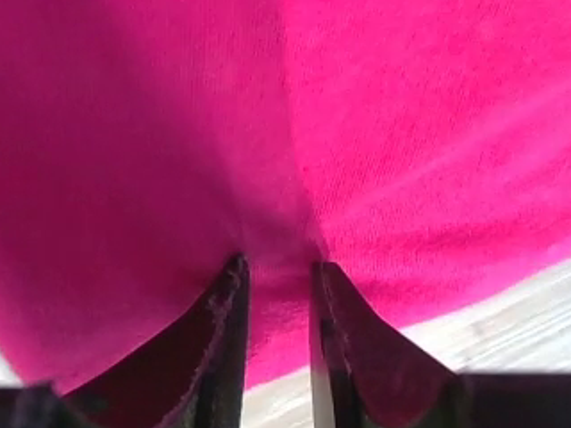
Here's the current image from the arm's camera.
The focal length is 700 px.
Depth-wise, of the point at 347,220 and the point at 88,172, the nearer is the point at 88,172.
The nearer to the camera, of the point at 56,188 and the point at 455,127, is the point at 56,188.
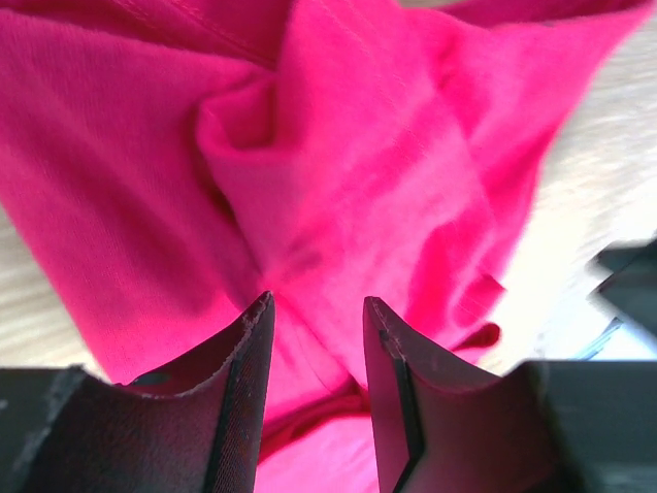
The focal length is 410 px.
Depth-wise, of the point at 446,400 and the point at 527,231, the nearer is the point at 446,400.
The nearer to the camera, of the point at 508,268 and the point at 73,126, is the point at 73,126.
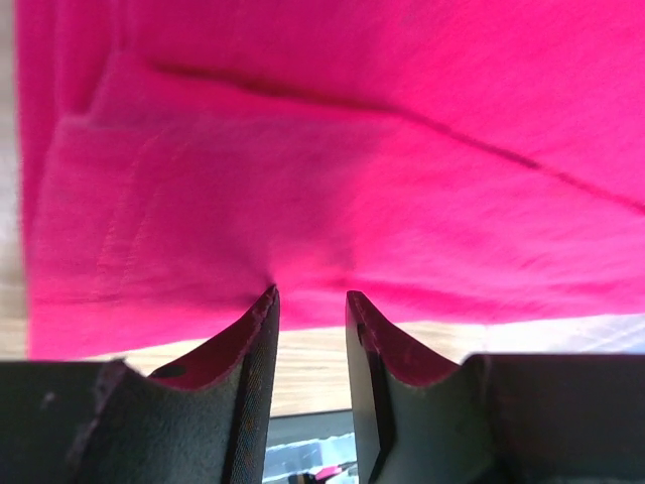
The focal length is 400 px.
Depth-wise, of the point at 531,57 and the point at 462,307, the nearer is the point at 531,57.
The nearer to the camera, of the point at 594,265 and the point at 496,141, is the point at 496,141.
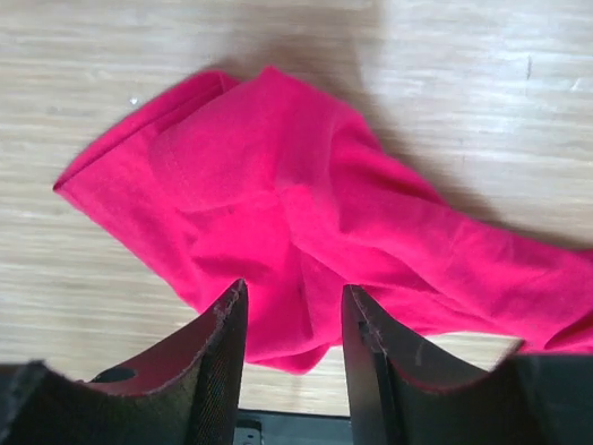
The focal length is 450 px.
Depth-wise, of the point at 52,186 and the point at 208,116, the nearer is the point at 208,116.
